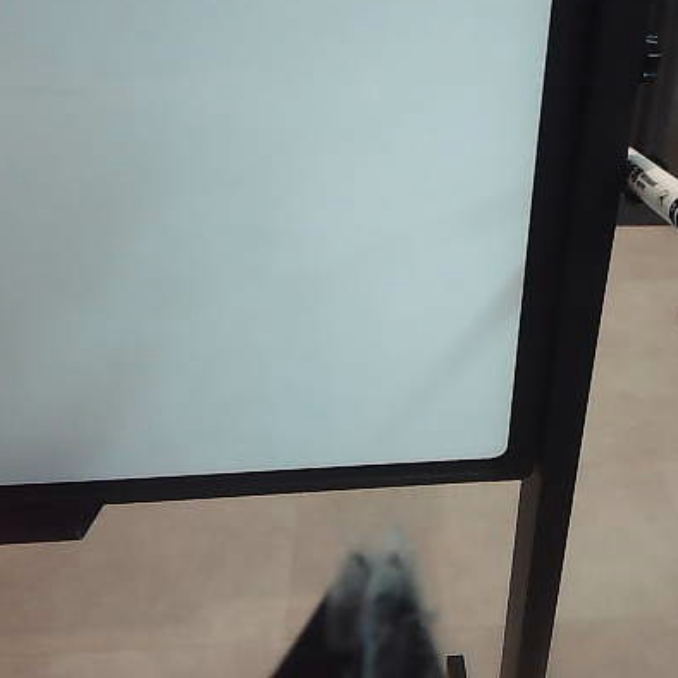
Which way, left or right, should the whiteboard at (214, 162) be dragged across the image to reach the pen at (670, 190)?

right

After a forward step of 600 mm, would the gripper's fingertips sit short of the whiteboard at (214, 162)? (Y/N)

N

